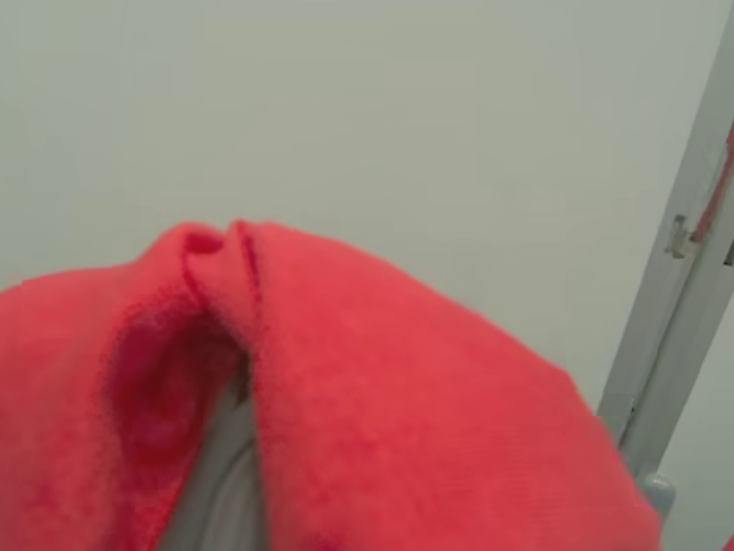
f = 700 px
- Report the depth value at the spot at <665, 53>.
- approximately 598 mm
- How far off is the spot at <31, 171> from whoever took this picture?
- approximately 658 mm
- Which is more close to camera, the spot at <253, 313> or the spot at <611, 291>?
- the spot at <253, 313>
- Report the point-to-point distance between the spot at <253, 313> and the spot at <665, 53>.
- approximately 608 mm
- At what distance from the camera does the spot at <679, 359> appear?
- approximately 692 mm
